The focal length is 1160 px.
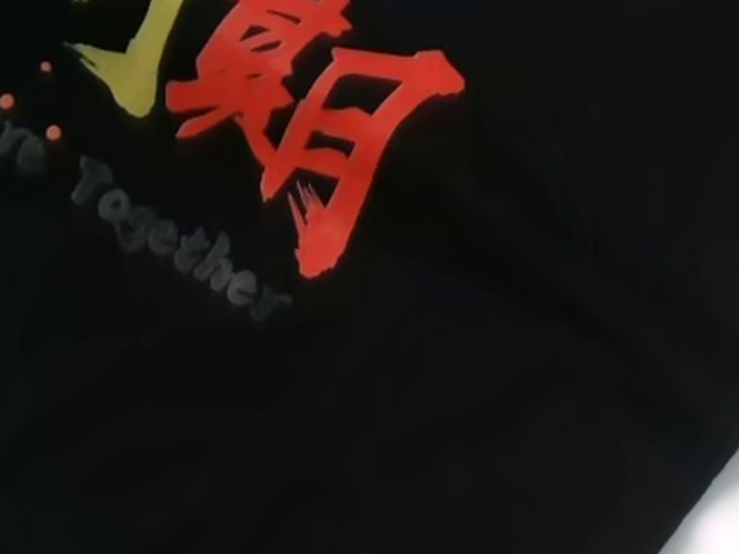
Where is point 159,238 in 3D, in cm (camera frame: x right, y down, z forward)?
(-5.8, -1.0, 32.4)

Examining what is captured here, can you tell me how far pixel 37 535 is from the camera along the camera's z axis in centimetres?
31.5

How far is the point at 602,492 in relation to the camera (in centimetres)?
29.7

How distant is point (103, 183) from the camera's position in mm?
327

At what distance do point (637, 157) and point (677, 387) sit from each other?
2.39 inches

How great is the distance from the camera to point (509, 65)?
1.016 ft

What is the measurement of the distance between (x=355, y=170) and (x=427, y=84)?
0.030 metres

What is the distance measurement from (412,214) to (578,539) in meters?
0.096

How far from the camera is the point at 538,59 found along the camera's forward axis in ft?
1.008

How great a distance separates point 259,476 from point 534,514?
7.3 cm

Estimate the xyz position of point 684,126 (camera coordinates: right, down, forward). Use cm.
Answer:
(8.1, -3.9, 29.8)

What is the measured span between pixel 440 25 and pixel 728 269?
0.100 metres

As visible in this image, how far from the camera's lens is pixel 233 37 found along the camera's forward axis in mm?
323

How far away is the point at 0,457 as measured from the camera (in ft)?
1.044

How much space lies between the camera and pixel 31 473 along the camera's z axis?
0.316m

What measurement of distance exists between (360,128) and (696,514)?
0.135 m

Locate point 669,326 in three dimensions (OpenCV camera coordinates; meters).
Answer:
(0.078, 0.013, 0.298)

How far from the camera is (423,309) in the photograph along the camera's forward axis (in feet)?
1.009
